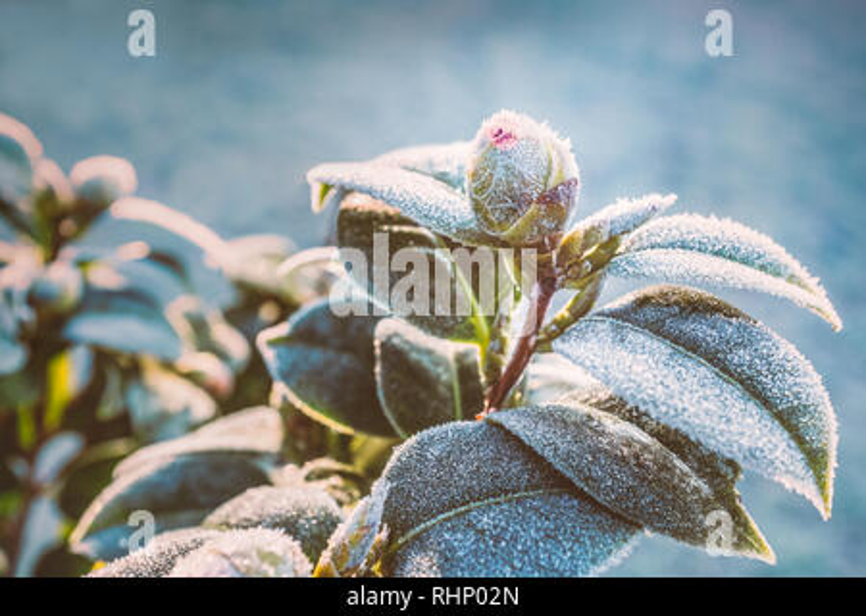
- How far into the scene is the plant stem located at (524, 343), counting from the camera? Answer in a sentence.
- The scene depth at the plant stem located at (524, 343) is 0.229 m.
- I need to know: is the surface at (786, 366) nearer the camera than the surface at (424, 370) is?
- yes
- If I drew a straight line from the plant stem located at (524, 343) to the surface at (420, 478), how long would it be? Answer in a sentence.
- A string stretched from the plant stem located at (524, 343) to the surface at (420, 478) would measure 0.037 m.
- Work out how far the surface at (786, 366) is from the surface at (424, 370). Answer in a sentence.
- The distance from the surface at (786, 366) to the surface at (424, 370) is 0.097 m.
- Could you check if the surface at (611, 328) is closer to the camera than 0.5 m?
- yes
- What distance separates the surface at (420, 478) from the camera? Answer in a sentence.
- In this image, the depth of the surface at (420, 478) is roughly 0.210 m.
